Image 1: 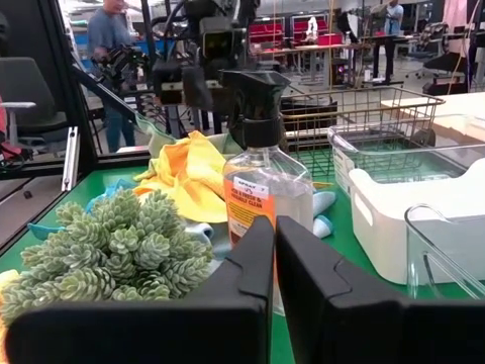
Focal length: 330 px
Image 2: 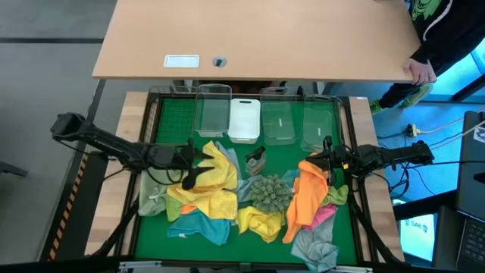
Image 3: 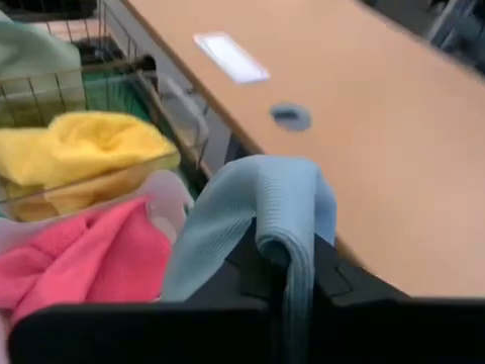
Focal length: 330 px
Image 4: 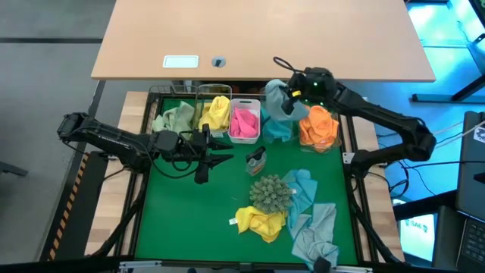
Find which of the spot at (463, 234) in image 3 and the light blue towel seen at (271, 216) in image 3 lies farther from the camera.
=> the spot at (463, 234) in image 3
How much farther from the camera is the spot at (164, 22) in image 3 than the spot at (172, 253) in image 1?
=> 49.4 cm
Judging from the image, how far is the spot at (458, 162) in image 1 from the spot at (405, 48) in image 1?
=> approximately 523.9 cm
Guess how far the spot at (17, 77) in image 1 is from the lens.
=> approximately 289.0 cm
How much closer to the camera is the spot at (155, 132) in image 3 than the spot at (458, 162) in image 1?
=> 6.7 cm
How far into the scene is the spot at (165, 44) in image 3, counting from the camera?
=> approximately 68.1 cm
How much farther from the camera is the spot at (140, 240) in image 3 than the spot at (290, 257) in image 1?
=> 25.3 cm
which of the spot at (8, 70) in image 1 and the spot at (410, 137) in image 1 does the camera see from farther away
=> the spot at (8, 70) in image 1
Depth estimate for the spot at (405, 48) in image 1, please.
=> approximately 483.3 cm
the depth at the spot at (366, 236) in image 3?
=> approximately 45.5 cm
